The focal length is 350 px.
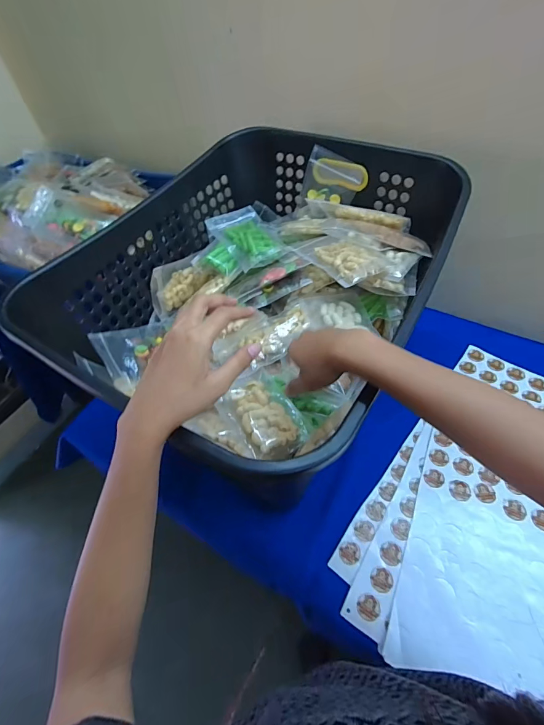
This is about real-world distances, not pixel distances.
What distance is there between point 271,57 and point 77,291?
53.3cm

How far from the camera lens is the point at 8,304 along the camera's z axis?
0.40 metres

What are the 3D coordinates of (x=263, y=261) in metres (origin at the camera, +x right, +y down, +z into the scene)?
(-0.014, -0.171, 0.596)

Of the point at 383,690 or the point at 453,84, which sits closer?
the point at 383,690

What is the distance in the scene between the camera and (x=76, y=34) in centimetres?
82.1

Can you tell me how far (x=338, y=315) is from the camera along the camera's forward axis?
20.65 inches

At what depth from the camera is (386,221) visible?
0.57 metres

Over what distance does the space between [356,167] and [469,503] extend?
1.904 ft

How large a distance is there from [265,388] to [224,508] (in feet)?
0.79

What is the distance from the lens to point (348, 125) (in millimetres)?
639

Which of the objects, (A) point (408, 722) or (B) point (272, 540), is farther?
(B) point (272, 540)

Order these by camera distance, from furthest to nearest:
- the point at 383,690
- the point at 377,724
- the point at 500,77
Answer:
the point at 500,77, the point at 383,690, the point at 377,724

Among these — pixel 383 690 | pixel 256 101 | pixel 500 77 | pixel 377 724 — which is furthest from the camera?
pixel 256 101

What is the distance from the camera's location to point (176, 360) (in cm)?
27.1

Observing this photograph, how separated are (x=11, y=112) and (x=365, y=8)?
43.13 inches

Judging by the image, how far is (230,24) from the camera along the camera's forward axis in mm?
611

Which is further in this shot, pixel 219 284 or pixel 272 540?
pixel 219 284

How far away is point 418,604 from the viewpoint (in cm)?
48.9

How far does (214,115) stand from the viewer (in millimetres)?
719

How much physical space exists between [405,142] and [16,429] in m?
1.66

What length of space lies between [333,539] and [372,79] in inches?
29.62

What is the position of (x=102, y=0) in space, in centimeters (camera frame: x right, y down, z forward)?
(-36.4, -77.7, 75.4)

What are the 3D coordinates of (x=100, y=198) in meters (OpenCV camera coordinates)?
(-0.381, -0.365, 0.782)
